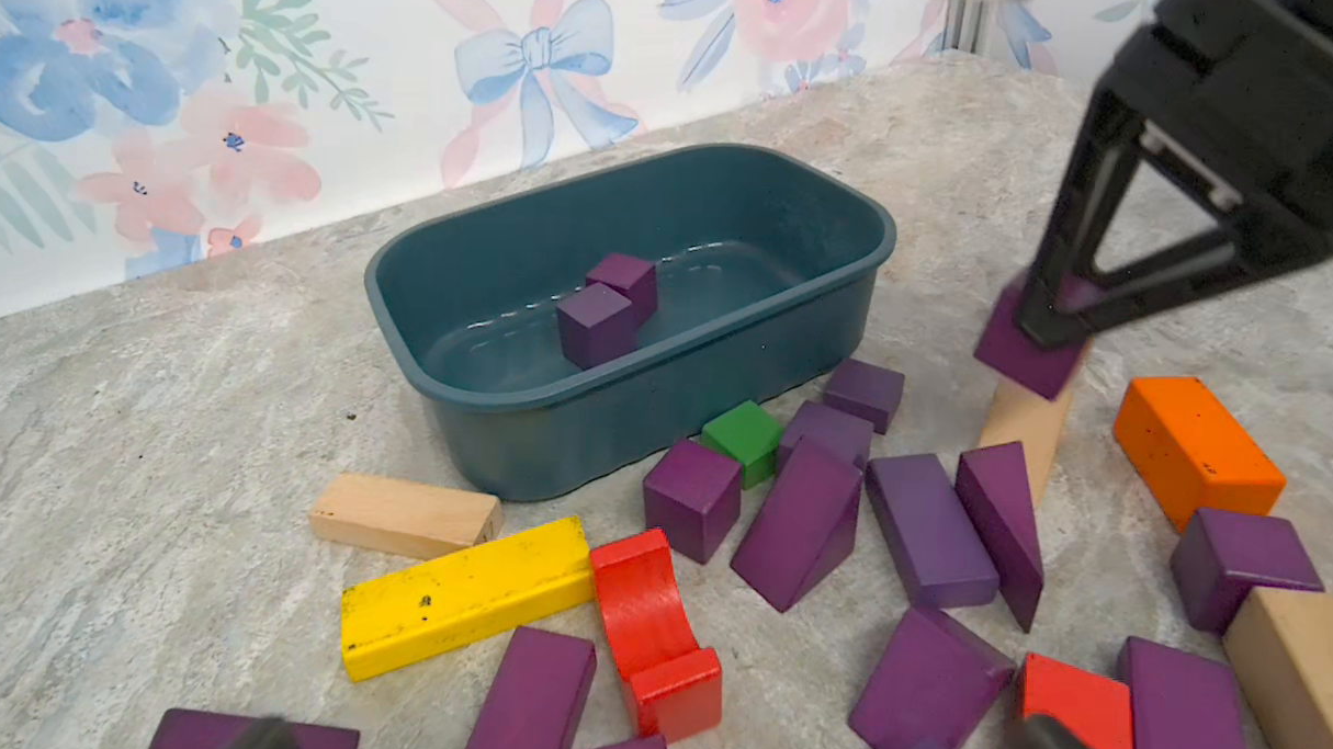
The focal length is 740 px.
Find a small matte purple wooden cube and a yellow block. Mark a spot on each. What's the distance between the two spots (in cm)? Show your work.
Small matte purple wooden cube: pixel (1240, 553), depth ≈ 24.6 cm
Yellow block: pixel (458, 599), depth ≈ 26.4 cm
Difference across the image ≈ 26.6 cm
Depth difference = 26.4 - 24.6 = 1.8 cm
Distance = sqrt(difference across the image^2 + depth difference^2) = sqrt(26.6^2 + 1.8^2) = 26.7 cm
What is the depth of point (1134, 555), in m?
0.282
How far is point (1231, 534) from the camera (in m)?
0.251
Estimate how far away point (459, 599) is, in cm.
26.4
